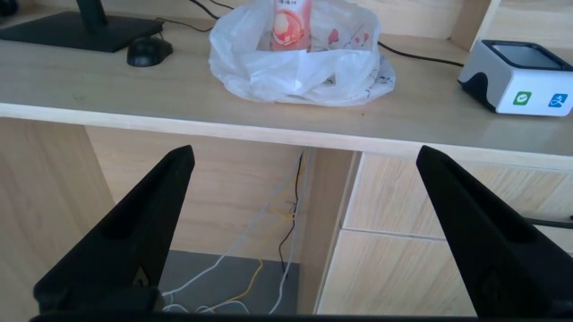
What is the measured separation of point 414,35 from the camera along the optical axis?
2.267 ft

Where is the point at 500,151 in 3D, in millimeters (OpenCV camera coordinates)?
(225, -18, 305)

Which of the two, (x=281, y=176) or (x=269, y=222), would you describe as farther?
(x=269, y=222)

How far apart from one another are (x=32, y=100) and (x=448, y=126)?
479 millimetres

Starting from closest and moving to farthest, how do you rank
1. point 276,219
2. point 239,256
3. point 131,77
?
point 131,77 < point 276,219 < point 239,256

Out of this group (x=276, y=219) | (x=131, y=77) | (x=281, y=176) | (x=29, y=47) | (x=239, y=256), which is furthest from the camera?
(x=239, y=256)

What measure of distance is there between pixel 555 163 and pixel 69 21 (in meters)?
0.805

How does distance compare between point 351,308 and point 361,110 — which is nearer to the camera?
point 361,110

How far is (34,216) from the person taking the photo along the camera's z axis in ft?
2.583

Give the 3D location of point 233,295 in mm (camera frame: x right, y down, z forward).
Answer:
(-202, 477, 1092)

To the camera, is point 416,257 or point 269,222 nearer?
point 416,257

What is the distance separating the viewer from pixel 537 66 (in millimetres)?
349

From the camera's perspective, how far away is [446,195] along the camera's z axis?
108mm

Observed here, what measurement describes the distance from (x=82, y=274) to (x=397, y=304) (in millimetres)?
532

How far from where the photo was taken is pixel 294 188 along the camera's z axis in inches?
37.14

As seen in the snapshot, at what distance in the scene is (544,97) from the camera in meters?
0.357

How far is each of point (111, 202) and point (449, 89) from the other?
1.133m

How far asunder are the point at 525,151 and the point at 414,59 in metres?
0.295

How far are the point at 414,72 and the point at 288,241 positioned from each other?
78.8 cm

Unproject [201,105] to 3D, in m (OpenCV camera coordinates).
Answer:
(-0.101, -0.075, 0.345)

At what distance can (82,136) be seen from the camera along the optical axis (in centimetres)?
88.7

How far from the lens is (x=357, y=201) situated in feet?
1.206

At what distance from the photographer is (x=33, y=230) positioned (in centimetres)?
79.7
